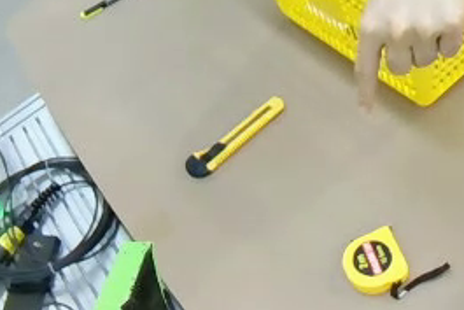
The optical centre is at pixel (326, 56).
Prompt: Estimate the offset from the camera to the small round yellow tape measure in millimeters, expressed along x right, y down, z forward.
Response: 47, 196, 600

